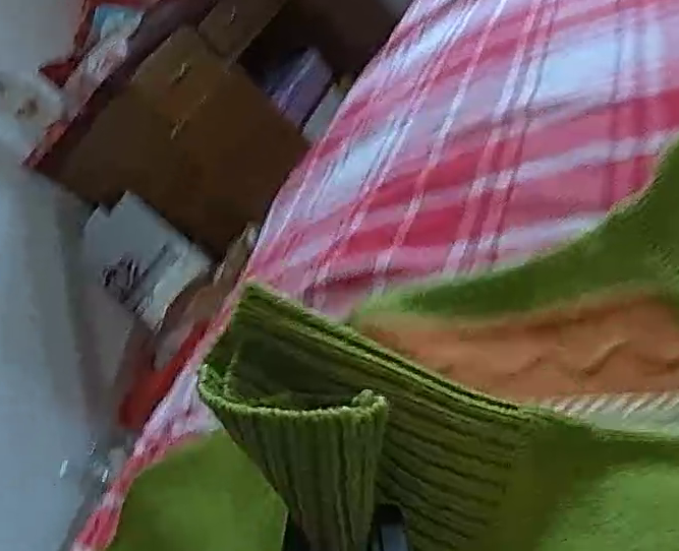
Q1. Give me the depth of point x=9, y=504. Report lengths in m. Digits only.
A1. 1.44

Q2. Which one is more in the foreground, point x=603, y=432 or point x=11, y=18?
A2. point x=603, y=432

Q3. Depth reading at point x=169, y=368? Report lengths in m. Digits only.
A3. 1.54

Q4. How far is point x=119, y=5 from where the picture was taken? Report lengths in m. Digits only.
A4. 1.77

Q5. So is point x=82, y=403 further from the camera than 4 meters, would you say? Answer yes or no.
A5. No

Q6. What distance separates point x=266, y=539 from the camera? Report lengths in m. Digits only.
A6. 0.20

